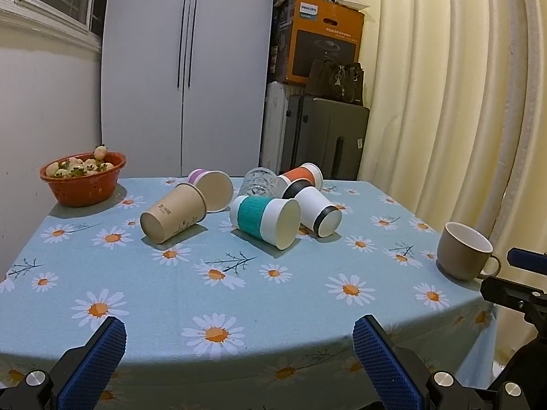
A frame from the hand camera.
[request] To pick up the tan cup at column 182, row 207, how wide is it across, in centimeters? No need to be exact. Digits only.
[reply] 6
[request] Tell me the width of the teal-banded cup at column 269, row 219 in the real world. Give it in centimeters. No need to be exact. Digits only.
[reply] 6
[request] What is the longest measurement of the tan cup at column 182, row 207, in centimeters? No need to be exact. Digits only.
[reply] 10
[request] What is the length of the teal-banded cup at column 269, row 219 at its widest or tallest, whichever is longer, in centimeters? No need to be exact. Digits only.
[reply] 11
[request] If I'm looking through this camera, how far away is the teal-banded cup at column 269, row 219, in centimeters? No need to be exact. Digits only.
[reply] 39
